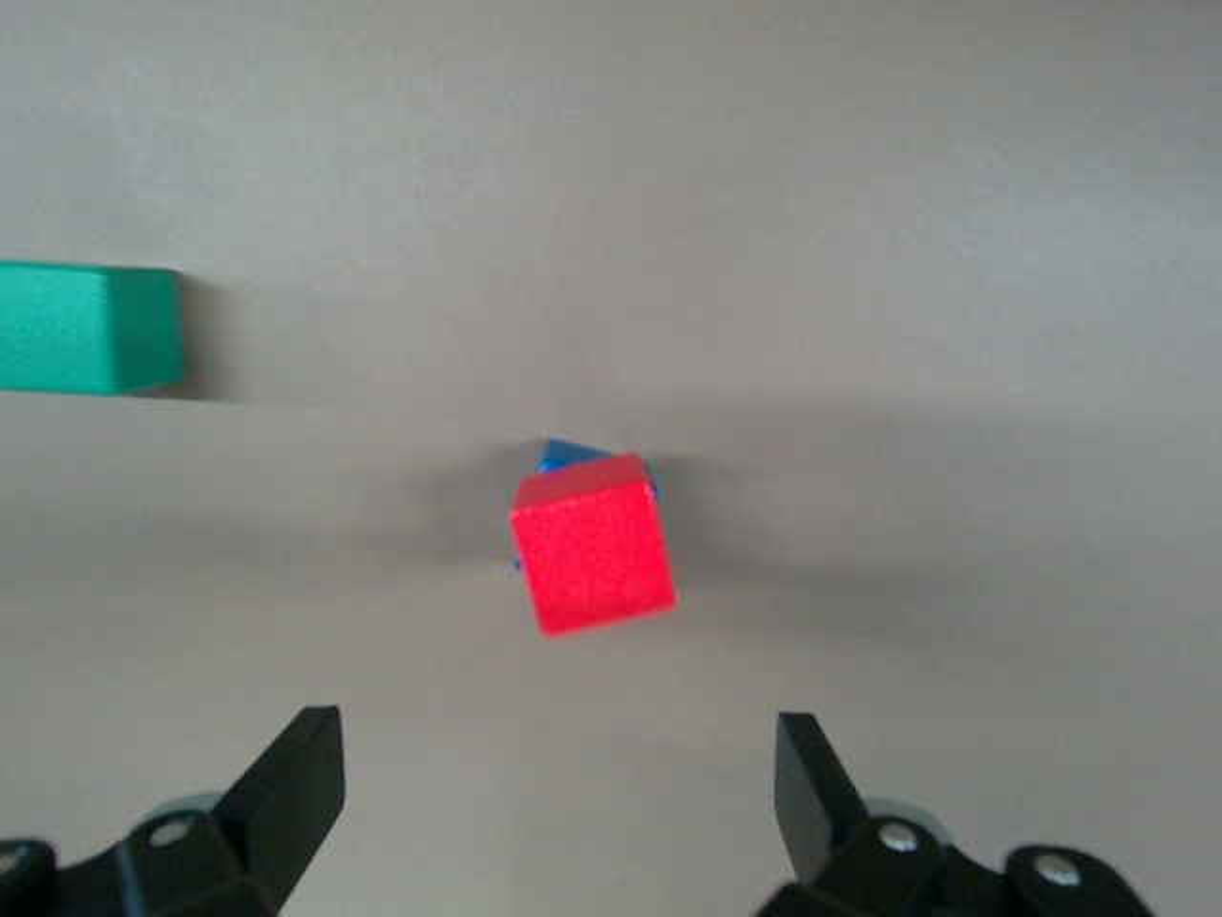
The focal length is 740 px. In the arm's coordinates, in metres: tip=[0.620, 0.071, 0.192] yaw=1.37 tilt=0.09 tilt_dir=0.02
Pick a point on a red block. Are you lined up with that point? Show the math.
Red block: at (583, 520)
Where the gripper would land: (576, 576)
Gap right in the picture ~ 0.003 m
Gap up in the picture ~ 0.020 m
Picture right, in the arm's axes = (cos(yaw), sin(yaw)) = (cos(1.37), sin(1.37)) = (0.199, 0.980)
Picture up, in the arm's axes = (-sin(yaw), cos(yaw)) = (-0.980, 0.199)
Move = gap right * picture right + gap up * picture up = 0.003 * (0.199, 0.980) + 0.020 * (-0.980, 0.199) = (-0.019, 0.007) m
New position = tip + move = (0.620, 0.071) + (-0.019, 0.007) = (0.601, 0.078) m
Distance to move = sqrt((-0.019)**2 + 0.007**2) = 0.02025 m
Lined up (within 0.02 m)? 0.02025 >= 0.02, so no
